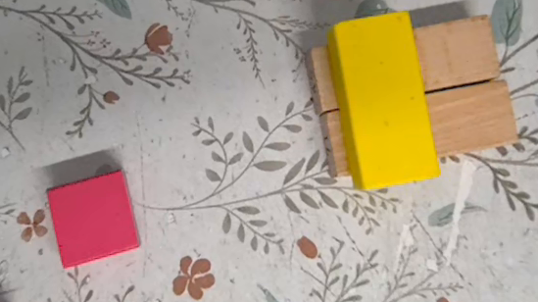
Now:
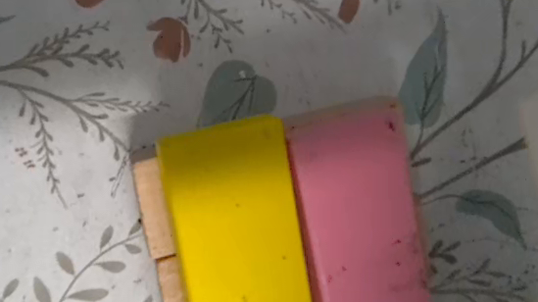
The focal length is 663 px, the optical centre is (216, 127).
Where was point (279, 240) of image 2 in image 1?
[409, 87]
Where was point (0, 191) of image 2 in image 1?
[224, 75]
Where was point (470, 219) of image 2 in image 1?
out of view
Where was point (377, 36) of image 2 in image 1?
out of view
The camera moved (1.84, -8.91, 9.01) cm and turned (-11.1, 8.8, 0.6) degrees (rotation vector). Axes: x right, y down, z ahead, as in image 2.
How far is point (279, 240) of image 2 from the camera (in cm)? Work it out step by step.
Match in image 1: (409, 87)
Lens distortion: small, but non-square pixels can throw off triangulation
Estimated depth ≈ 16.2 cm
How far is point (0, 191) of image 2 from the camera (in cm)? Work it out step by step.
Match in image 1: (224, 75)
Lens distortion: small
Corrected for the turn = (224, 75) rotated by (11.1, -8.8, -0.6) degrees = (118, -59)
Disparity in y = -59 - 191 = -250 px
Pixels from centre = -59 - 127 = -186 px
Depth = (focal length * move down - pixels from centre * move ahead) / disparity = (663 * (-8.91) - (-186) * 9.01) / (-250) = (-5907.33 - (-1675.86)) / (-250) = -4231.47 / (-250) = 16.9 cm
